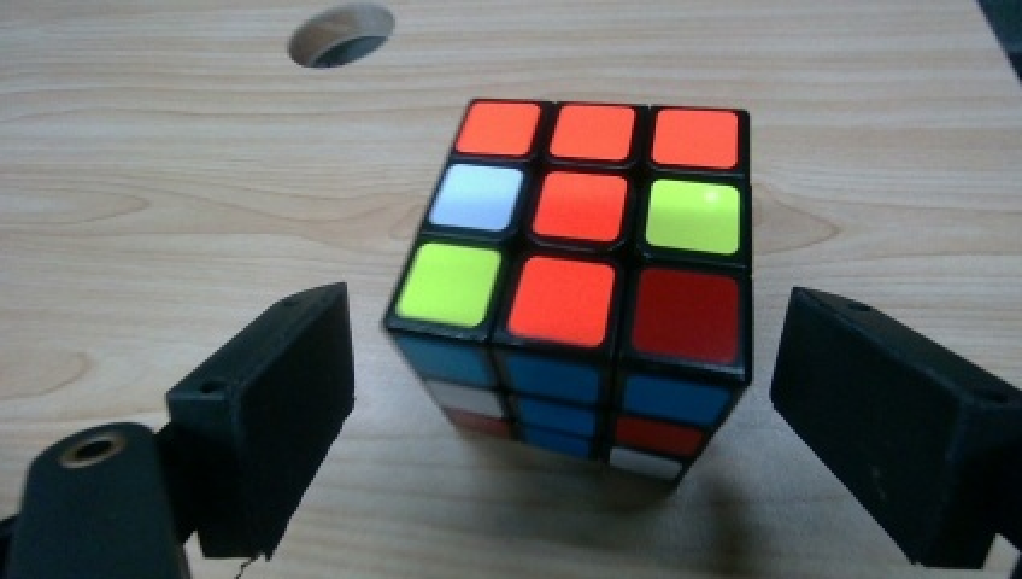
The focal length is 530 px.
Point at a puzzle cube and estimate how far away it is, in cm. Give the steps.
Position in the image: (577, 297)
Opposite edges: (397, 282), (751, 297)
Size in pixels = √((751 - 397)² + (297 - 282)²) = 354 px
Real size ≈ 5.3 cm
Distance = focal length × real size / size in pixels = 530 × 5.3 / 354 = 7.9 cm
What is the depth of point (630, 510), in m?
0.116
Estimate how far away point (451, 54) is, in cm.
21.7
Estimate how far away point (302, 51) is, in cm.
24.0
